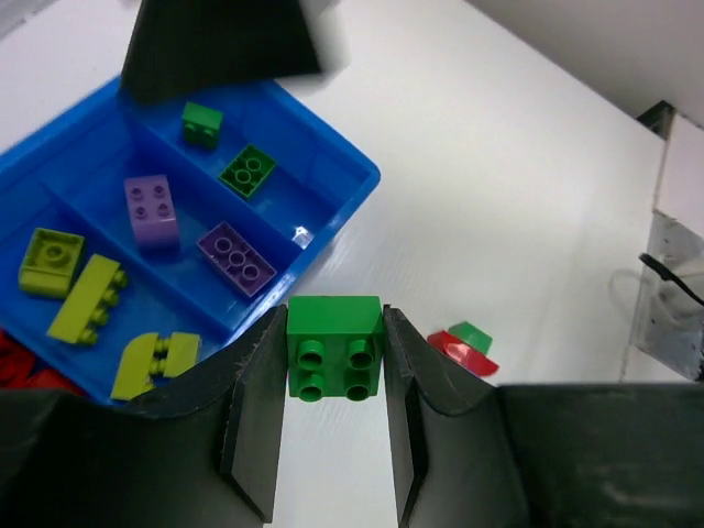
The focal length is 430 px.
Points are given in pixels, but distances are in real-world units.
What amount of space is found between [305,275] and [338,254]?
39mm

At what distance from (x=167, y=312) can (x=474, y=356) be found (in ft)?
0.859

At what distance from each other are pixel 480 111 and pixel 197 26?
1.498 ft

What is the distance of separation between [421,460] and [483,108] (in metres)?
0.539

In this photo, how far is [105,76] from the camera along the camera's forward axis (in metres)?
0.399

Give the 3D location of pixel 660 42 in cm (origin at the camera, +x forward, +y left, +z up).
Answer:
(58.2, -41.5, 30.3)

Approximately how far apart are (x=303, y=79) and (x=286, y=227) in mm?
251

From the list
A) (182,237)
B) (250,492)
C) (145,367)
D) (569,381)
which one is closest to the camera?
(250,492)

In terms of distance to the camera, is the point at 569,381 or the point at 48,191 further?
the point at 569,381

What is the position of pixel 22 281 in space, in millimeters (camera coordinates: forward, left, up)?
(304, 238, -12)

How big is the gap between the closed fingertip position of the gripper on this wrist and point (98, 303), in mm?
236

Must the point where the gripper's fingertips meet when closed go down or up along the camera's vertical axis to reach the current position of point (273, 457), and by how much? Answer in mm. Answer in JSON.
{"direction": "down", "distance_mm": 33}

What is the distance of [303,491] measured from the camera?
1.105 ft

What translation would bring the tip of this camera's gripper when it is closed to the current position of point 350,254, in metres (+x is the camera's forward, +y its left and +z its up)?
(0.265, -0.001, 0.028)

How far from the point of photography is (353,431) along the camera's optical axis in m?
0.363

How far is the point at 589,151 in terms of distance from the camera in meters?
0.568

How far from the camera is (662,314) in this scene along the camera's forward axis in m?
0.502

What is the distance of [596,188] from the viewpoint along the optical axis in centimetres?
54.9

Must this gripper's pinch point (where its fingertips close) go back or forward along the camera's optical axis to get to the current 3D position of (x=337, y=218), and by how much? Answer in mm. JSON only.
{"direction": "forward", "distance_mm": 180}

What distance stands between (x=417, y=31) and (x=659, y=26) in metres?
0.327

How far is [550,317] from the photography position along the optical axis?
18.16 inches

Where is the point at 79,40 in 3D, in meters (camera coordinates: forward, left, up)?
(0.402, 0.261, 0.212)

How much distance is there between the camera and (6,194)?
283 millimetres

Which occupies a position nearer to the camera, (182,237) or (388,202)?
(182,237)

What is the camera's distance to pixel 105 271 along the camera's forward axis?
31.1cm

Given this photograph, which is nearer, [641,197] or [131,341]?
[131,341]

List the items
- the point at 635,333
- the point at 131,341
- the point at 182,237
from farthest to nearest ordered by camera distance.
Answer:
the point at 635,333 → the point at 182,237 → the point at 131,341
